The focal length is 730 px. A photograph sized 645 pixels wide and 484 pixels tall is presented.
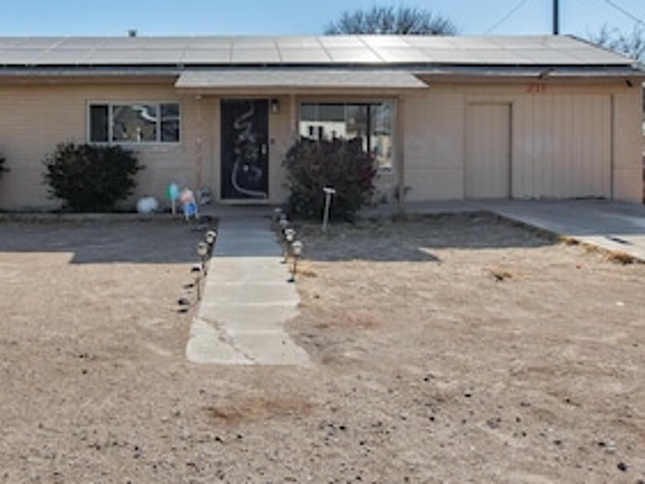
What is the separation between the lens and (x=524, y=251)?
1021 centimetres

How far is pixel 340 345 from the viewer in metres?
5.51

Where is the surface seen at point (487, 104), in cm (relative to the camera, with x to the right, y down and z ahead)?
(326, -279, 1477)

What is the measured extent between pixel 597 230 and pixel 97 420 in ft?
30.6

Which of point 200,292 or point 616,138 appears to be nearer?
point 200,292

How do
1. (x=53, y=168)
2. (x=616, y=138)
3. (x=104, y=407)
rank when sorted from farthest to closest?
(x=616, y=138) > (x=53, y=168) > (x=104, y=407)

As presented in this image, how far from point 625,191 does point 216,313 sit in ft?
38.3

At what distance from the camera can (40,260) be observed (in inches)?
352

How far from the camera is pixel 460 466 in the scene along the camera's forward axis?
3588 millimetres

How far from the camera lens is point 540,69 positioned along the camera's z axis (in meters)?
14.8

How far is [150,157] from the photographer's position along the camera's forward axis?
13.7m

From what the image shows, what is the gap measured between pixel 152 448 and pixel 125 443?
15 centimetres

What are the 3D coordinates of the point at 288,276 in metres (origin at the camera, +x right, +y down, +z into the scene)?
(-0.39, 0.34, 7.81)

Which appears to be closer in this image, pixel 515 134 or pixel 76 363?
pixel 76 363

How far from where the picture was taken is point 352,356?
17.2ft

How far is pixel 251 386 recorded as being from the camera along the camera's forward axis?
4555 millimetres

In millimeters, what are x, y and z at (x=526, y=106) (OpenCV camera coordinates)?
(4047, -2759, 14879)

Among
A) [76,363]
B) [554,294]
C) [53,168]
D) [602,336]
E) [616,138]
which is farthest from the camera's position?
[616,138]

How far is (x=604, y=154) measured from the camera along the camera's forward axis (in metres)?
15.3

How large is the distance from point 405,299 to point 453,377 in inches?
89.5

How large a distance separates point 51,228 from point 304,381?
855 centimetres

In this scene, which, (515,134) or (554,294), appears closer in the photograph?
(554,294)

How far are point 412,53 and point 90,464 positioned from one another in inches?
527
